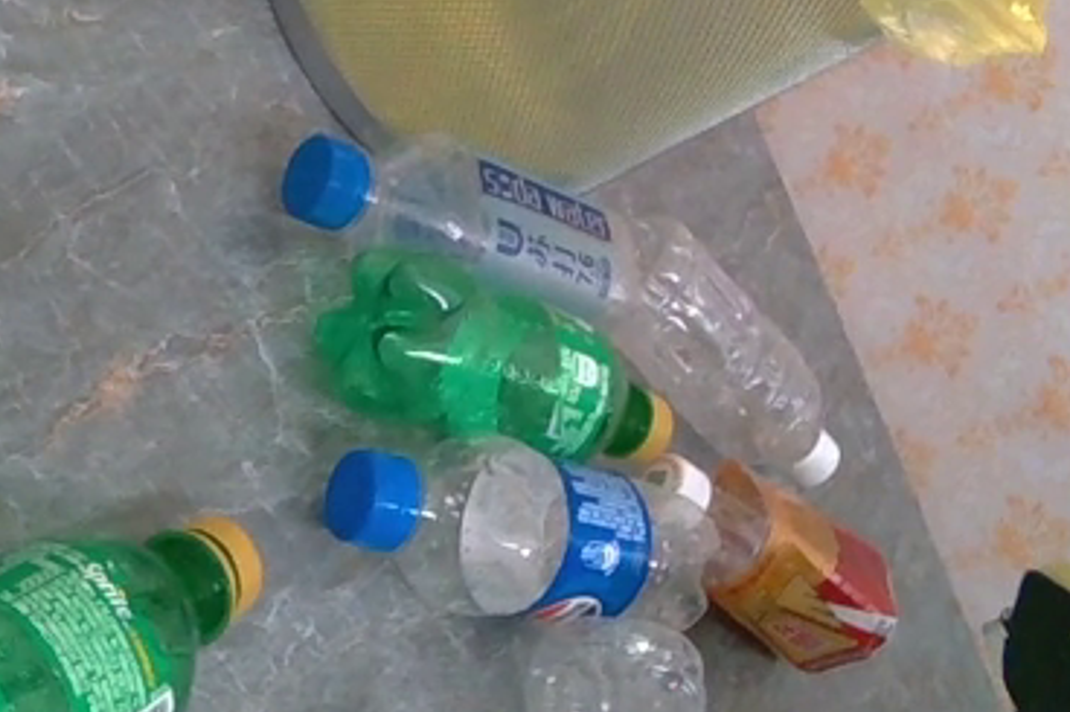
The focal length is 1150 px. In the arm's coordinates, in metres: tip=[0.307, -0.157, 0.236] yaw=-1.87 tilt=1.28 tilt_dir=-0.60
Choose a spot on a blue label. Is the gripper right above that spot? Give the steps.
Blue label: at (603, 539)
Going straight down, the gripper lands: left of the image
Gap right in the image ≈ 0.233 m
Gap up in the image ≈ 0.131 m
Image right, in the arm's axes = (cos(yaw), sin(yaw)) = (cos(-1.87), sin(-1.87)) = (-0.295, -0.956)
Image up, in the arm's axes = (-sin(yaw), cos(yaw)) = (0.956, -0.295)
Move = gap right · image right + gap up · image up = 0.233 · (-0.295, -0.956) + 0.131 · (0.956, -0.295) = (0.057, -0.261) m
New position = tip + move = (0.307, -0.157) + (0.057, -0.261) = (0.364, -0.418) m
Distance to move = √(0.057² + (-0.261)²) = 0.267 m
Lined up (within 0.02 m)? 0.267 ≥ 0.02, so no
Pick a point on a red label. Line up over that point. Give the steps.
Red label: at (789, 571)
Going straight down, the gripper lands: left of the image
Gap right in the image ≈ 0.358 m
Gap up in the image ≈ 0.158 m
Image right, in the arm's axes = (cos(yaw), sin(yaw)) = (cos(-1.87), sin(-1.87)) = (-0.295, -0.956)
Image up, in the arm's axes = (-sin(yaw), cos(yaw)) = (0.956, -0.295)
Move = gap right · image right + gap up · image up = 0.358 · (-0.295, -0.956) + 0.158 · (0.956, -0.295) = (0.045, -0.389) m
New position = tip + move = (0.307, -0.157) + (0.045, -0.389) = (0.352, -0.546) m
Distance to move = √(0.045² + (-0.389)²) = 0.392 m
Lined up already (within 0.02 m)? 0.392 ≥ 0.02, so no
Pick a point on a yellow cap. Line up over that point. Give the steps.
Yellow cap: at (231, 562)
Going straight down, the gripper lands: left of the image
Gap right in the image ≈ 0.103 m
Gap up in the image ≈ 0.094 m
Image right, in the arm's axes = (cos(yaw), sin(yaw)) = (cos(-1.87), sin(-1.87)) = (-0.295, -0.956)
Image up, in the arm's axes = (-sin(yaw), cos(yaw)) = (0.956, -0.295)
Move = gap right · image right + gap up · image up = 0.103 · (-0.295, -0.956) + 0.094 · (0.956, -0.295) = (0.059, -0.126) m
New position = tip + move = (0.307, -0.157) + (0.059, -0.126) = (0.366, -0.283) m
Distance to move = √(0.059² + (-0.126)²) = 0.139 m
Lined up already (within 0.02 m)? 0.139 ≥ 0.02, so no
